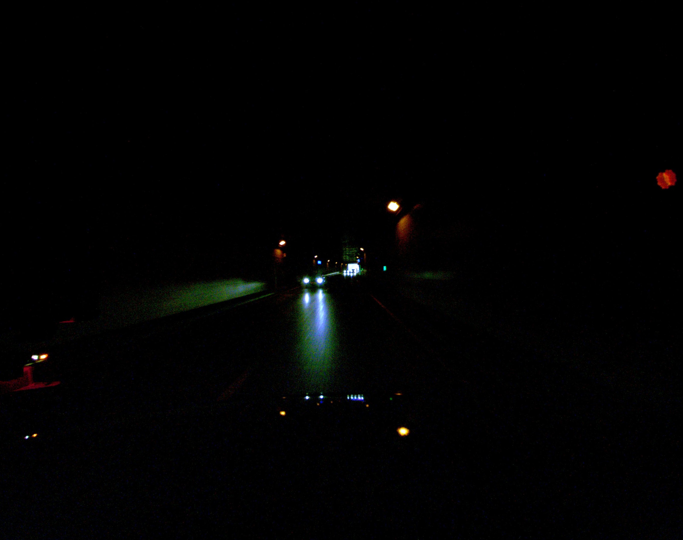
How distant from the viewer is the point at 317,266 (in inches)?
1910

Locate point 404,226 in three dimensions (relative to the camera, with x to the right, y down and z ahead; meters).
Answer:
(2.69, -1.99, 10.48)

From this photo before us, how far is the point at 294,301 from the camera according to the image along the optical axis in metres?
13.4

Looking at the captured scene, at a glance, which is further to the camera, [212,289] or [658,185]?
[212,289]

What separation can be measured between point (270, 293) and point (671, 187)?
54.8 ft

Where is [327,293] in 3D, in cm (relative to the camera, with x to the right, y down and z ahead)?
(-108, 150, 1705)

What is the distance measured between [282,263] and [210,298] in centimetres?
1239

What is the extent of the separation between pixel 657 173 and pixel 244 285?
15.2m

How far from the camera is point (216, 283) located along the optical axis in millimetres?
11460

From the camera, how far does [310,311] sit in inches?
399

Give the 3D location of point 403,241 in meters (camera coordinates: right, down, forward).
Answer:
(2.72, -1.43, 10.85)

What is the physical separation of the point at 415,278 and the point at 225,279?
9318mm

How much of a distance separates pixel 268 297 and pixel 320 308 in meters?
6.59

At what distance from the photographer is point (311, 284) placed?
2199 cm

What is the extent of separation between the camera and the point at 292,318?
8.56m

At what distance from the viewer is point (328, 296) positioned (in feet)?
50.7

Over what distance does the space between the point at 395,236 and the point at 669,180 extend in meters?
10.4

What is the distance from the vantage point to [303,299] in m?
14.4

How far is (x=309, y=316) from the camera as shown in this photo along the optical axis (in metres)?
9.07
